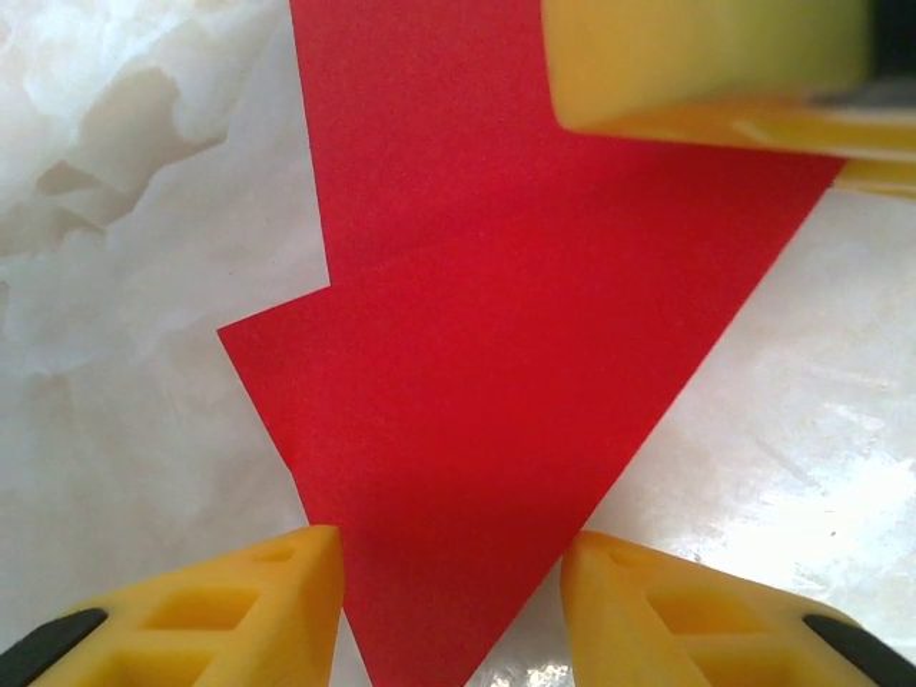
> left/right + up/down from the tool axis to the red paper at 455,400
[meters] Answer in JSON. Count left and down as positive.
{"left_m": 0.000, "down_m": -0.014}
> Along the gripper's forward direction, how far do the fingertips have left to the red paper at 455,400, in meters? Answer in JSON.
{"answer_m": 0.027}
